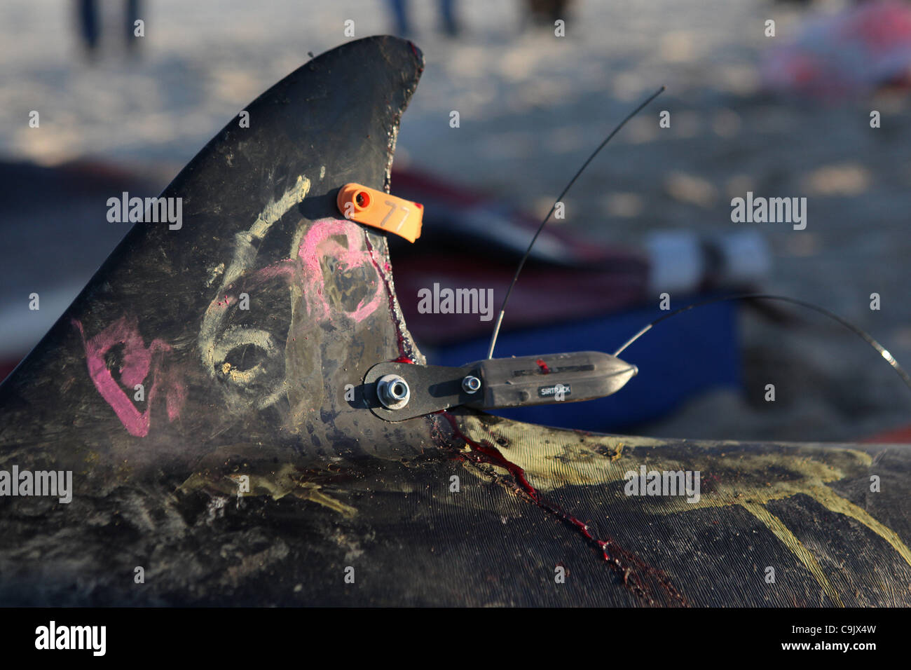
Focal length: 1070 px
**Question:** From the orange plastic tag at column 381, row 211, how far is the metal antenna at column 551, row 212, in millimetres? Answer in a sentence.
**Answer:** I get 78 mm.

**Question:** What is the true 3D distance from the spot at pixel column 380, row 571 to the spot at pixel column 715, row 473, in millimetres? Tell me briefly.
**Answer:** 168 mm or so.

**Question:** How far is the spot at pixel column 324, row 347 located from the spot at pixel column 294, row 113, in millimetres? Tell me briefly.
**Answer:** 98 mm or so.

